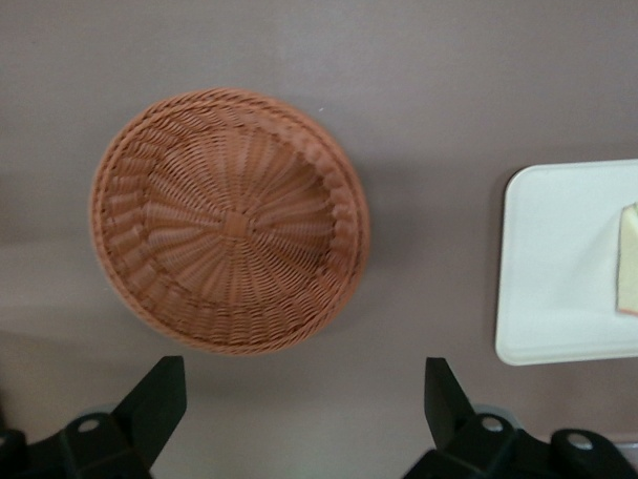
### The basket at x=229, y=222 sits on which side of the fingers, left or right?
left

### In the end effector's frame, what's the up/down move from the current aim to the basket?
0.012m up

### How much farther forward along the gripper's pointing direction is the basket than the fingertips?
around 0.318m

